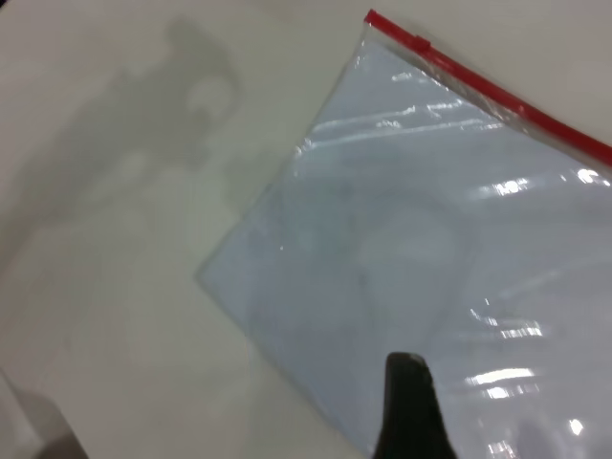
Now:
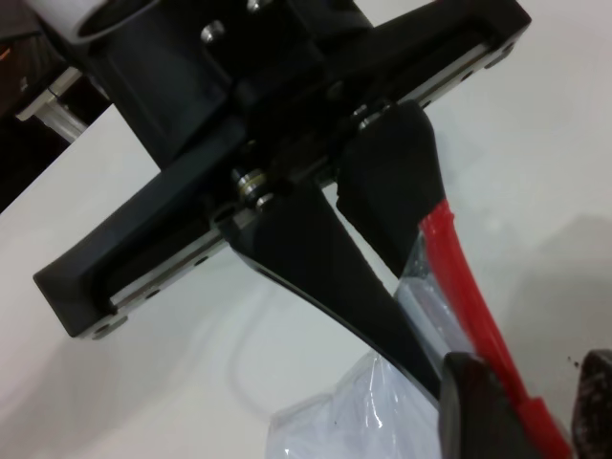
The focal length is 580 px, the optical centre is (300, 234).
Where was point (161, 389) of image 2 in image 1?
[134, 246]
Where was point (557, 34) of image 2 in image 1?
out of view
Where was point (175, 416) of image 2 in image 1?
[152, 261]
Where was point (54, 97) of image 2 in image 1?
out of view
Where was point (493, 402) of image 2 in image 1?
on the gripper
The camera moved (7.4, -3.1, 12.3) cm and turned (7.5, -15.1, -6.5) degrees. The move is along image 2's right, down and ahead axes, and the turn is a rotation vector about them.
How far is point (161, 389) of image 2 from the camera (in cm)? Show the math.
Same point in image 1: (134, 246)
Lens distortion: small
Corrected for the turn = (134, 246) rotated by (-7.5, 15.1, 6.5) degrees = (286, 311)
Shift in x = 286 − 161 = 125 px
Pixels from centre = 286 − 300 = -14 px
Depth = (focal length × move right − pixels from centre × move ahead) / shift = (580 × 7.4 − (-14) × 12.3) / 125 = (4292 − (-172.2)) / 125 = 4464.2 / 125 = 35.7 cm
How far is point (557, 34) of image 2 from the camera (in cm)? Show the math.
Same point in image 1: out of view, so can't triangulate
Estimated depth ≈ 32.3 cm
